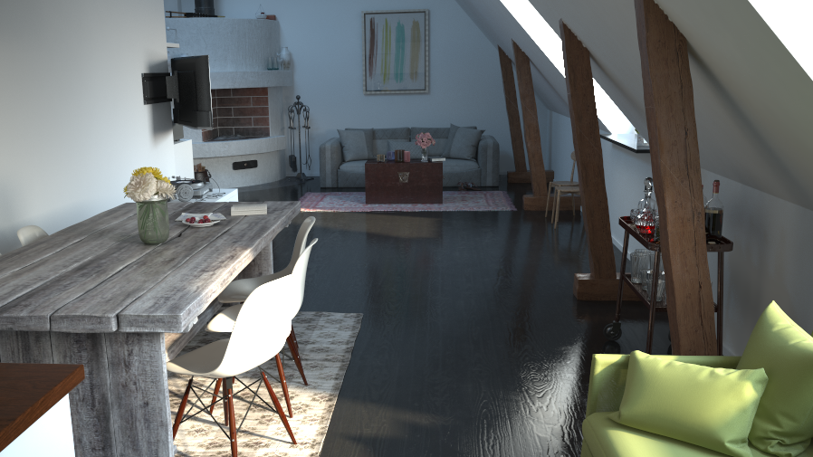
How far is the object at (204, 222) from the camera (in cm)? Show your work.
Edges: (183, 222), (221, 219)
True size ~ 20.7 cm
Size in pixels = sqrt((221 - 183)**2 + (222 - 219)**2) = 38 px
Focal length ~ 800 px
Depth = focal length * true size / size in pixels = 800 * 20.7 / 38 = 435.8 cm
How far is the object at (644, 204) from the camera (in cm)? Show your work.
Edges: (648, 176), (644, 237)
True size ~ 31.2 cm
Size in pixels = sqrt((648 - 644)**2 + (237 - 176)**2) = 61 px
Depth = focal length * true size / size in pixels = 800 * 31.2 / 61 = 409.2 cm
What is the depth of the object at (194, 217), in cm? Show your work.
Edges: (176, 218), (217, 219)
True size ~ 22.8 cm
Size in pixels = sqrt((217 - 176)**2 + (219 - 218)**2) = 41 px
Depth = focal length * true size / size in pixels = 800 * 22.8 / 41 = 444.9 cm
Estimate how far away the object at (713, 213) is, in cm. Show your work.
Edges: (716, 179), (716, 239)
True size ~ 29.1 cm
Size in pixels = 239 - 179 = 60 px
Depth = focal length * true size / size in pixels = 800 * 29.1 / 60 = 388.0 cm
